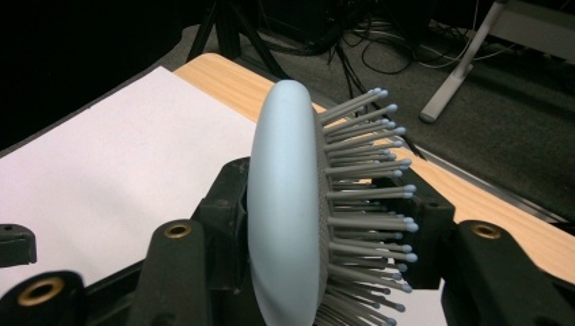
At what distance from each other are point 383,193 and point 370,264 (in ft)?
0.06

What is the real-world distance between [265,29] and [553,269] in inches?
64.58

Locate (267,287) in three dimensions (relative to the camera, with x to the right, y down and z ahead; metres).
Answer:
(-0.004, 0.028, 0.066)

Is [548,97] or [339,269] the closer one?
[339,269]

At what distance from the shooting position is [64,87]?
103.0 cm

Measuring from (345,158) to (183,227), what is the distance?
0.169 ft

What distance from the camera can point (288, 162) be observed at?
0.07 meters

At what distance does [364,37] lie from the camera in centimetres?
167.0

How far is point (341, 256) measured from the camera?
0.08 metres

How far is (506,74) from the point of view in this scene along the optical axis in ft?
4.89

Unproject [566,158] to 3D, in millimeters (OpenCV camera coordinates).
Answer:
(1122, -16, 1176)

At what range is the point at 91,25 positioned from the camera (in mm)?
1011

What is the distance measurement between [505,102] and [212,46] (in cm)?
149.9

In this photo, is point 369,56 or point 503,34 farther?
point 369,56

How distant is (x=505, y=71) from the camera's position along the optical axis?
150.0cm

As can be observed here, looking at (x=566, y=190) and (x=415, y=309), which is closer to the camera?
(x=415, y=309)

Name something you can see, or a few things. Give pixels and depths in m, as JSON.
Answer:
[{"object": "pale blue hairbrush", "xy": [284, 204], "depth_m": 0.064}]

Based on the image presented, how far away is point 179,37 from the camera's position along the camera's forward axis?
1.42 m
